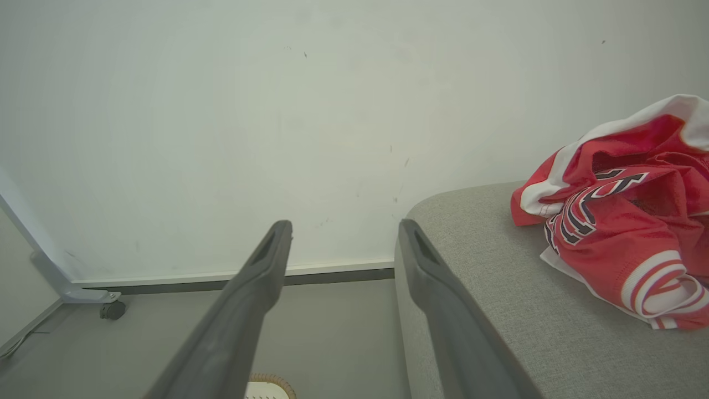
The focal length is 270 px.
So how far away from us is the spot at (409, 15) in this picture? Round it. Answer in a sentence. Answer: The z-distance from the camera to the spot at (409, 15) is 46 cm.
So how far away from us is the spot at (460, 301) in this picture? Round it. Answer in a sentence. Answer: The z-distance from the camera to the spot at (460, 301) is 7 cm.
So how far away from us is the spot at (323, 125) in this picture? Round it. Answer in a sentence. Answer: The z-distance from the camera to the spot at (323, 125) is 57 cm.
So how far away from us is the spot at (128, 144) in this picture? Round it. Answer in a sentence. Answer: The z-distance from the camera to the spot at (128, 144) is 61 cm.
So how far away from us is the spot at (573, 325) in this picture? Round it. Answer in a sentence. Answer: The z-distance from the camera to the spot at (573, 325) is 22 cm.
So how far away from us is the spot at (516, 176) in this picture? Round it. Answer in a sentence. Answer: The z-distance from the camera to the spot at (516, 176) is 59 cm.
